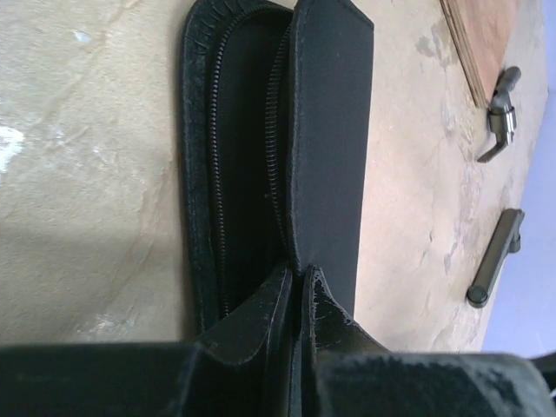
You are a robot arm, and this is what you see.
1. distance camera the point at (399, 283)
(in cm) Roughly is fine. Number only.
32
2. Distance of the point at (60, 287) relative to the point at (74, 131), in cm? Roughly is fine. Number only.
5
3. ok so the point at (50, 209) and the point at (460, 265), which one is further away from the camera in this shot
point at (460, 265)
